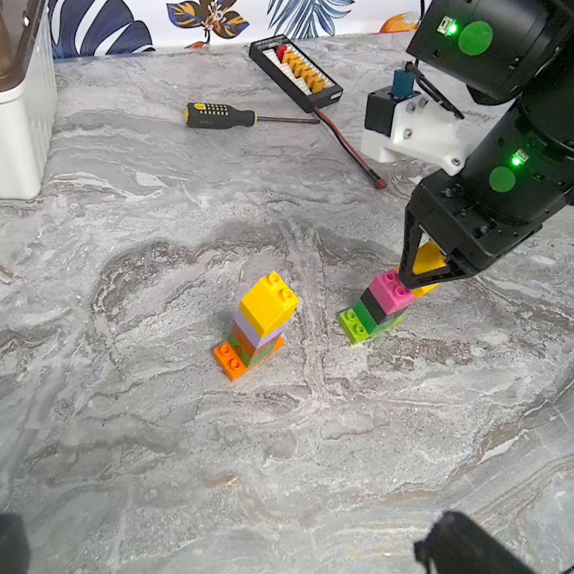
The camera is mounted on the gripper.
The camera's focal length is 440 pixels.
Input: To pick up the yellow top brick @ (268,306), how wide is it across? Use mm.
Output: 40 mm
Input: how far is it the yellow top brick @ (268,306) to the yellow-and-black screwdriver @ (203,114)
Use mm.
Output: 311 mm
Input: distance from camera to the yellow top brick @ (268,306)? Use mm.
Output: 339 mm
